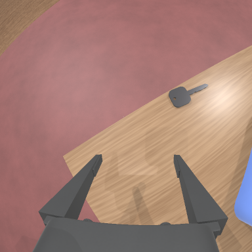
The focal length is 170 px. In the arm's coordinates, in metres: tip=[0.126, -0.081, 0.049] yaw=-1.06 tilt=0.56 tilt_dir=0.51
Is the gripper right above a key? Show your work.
Key: pixel (183, 95)
Spot straight below the gripper: (140, 160)
Error right in the image ≈ 0.054 m
Error up in the image ≈ 0.080 m
Image right, in the arm's axes = (cos(yaw), sin(yaw)) = (cos(-1.06), sin(-1.06)) = (0.489, -0.872)
Image up, in the arm's axes = (-sin(yaw), cos(yaw)) = (0.872, 0.489)
Move = error right · image right + error up · image up = 0.054 · (0.489, -0.872) + 0.080 · (0.872, 0.489) = (0.096, -0.008) m
Target = tip + move = (0.126, -0.081) + (0.096, -0.008) = (0.222, -0.089) m
Length of the move = √(0.096² + (-0.008)²) = 0.096 m
Lined up (within 0.02 m)? 0.096 ≥ 0.02, so no
